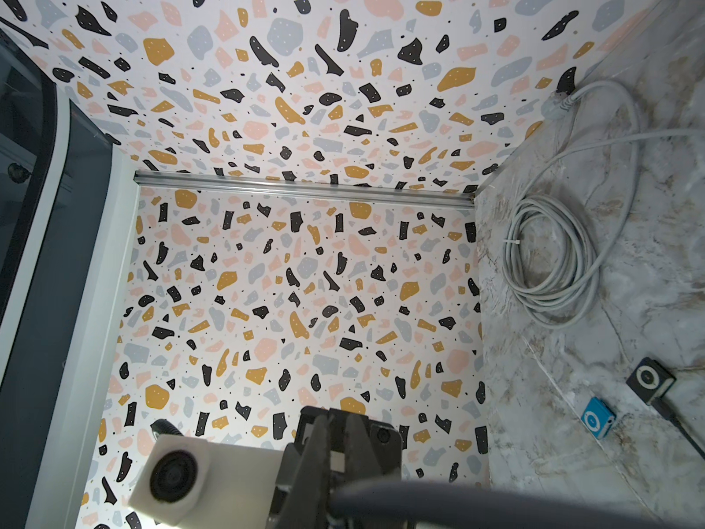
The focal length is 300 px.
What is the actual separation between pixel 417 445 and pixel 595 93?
736 millimetres

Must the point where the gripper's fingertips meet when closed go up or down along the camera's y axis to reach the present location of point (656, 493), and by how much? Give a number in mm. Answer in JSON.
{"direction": "down", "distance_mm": 180}

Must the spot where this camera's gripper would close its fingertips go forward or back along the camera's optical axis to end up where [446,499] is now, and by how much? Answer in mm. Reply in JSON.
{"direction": "back", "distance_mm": 46}

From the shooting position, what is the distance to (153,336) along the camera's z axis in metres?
0.760

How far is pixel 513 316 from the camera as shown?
609 millimetres

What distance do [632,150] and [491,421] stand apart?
1.754 feet

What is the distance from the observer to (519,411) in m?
0.573

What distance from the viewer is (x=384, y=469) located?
2.81 inches

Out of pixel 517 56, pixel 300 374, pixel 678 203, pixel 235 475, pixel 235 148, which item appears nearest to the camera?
pixel 235 475

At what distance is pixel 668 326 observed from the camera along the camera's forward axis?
0.338 m

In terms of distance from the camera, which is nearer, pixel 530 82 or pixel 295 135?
pixel 530 82

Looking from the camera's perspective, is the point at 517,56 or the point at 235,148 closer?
the point at 517,56

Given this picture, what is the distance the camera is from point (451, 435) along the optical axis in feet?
2.451

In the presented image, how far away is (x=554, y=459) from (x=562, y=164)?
17.28 inches

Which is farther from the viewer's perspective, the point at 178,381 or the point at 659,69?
the point at 178,381

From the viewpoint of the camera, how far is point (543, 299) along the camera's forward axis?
0.495 meters

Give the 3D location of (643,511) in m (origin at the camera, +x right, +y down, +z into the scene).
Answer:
(0.324, 0.257, 0.351)

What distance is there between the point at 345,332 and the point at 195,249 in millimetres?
469

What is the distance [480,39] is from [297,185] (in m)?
0.527

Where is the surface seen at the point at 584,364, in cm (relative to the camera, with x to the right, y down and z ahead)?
(32.8, 13.3, 44.0)

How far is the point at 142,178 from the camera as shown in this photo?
79.8cm

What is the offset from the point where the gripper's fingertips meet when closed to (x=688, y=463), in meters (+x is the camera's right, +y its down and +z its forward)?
(0.337, 0.135, 0.218)

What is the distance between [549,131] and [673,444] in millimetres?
448

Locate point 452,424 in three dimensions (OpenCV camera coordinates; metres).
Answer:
(0.246, 0.371, 0.753)

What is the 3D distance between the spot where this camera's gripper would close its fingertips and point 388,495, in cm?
4.2

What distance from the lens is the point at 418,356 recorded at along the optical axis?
2.575 feet

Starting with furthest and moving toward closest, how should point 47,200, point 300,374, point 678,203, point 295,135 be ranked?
1. point 47,200
2. point 300,374
3. point 295,135
4. point 678,203
